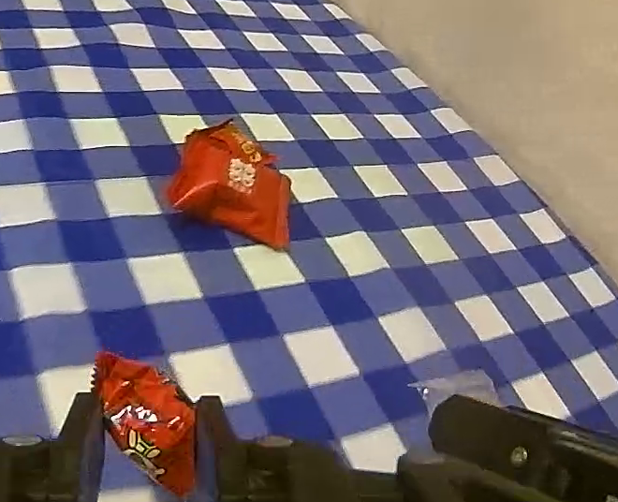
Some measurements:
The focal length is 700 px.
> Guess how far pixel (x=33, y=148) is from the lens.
0.341m
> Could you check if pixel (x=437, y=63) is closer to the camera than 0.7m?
Yes
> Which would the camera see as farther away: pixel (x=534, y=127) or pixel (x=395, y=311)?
Pixel (x=534, y=127)
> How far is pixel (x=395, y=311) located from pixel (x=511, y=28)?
0.266m
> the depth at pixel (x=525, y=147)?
0.502m
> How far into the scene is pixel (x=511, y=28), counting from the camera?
0.493m
